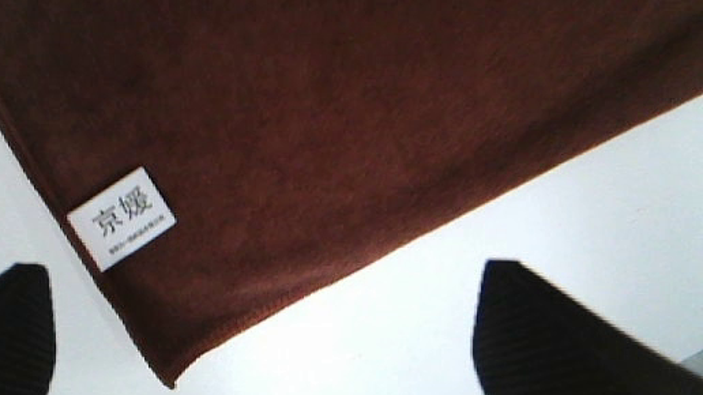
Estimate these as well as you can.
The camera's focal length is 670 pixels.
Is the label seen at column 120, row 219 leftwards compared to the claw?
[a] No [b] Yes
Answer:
[b]
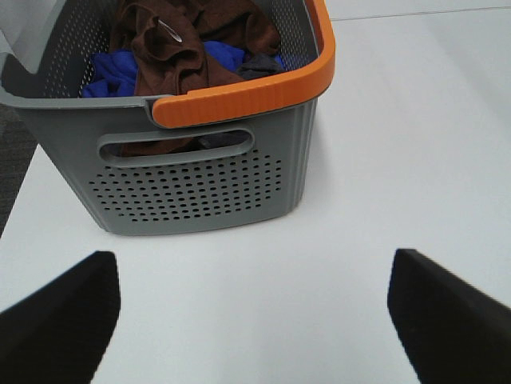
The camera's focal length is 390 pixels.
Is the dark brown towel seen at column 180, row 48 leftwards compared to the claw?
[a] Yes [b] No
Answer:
[a]
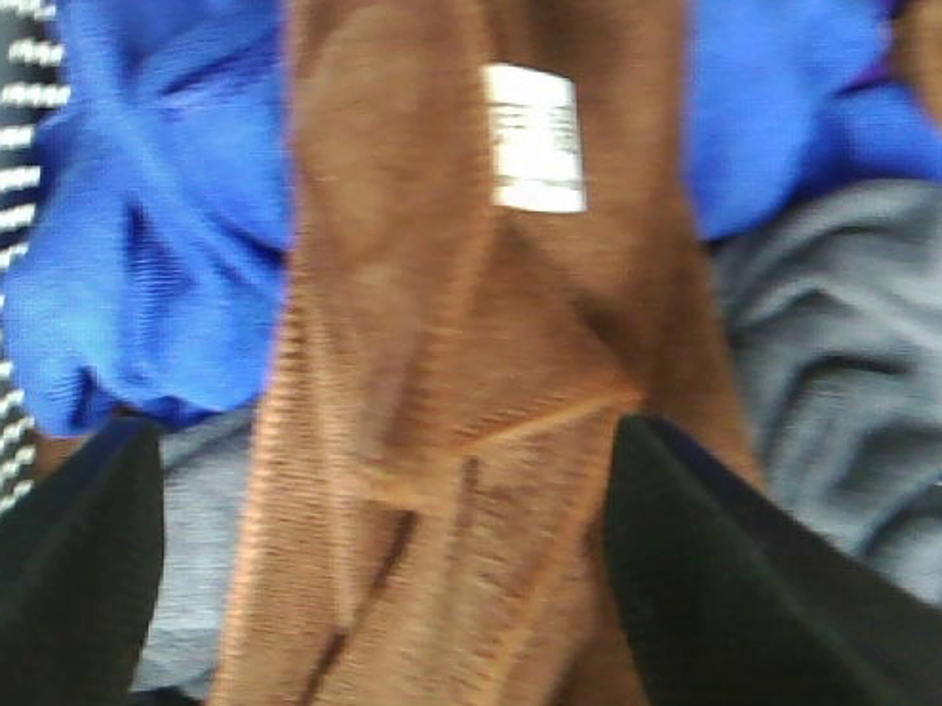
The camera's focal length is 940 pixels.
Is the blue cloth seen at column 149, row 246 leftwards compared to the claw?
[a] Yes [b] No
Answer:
[a]
